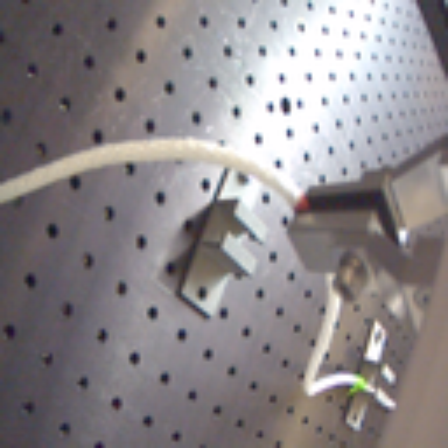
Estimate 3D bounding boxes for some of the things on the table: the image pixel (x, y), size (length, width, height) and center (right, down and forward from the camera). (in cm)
1. gray metal bracket: [218, 253]; [8.1, 3.4, 3.0]; [0.5, 0.8, 24.6] cm

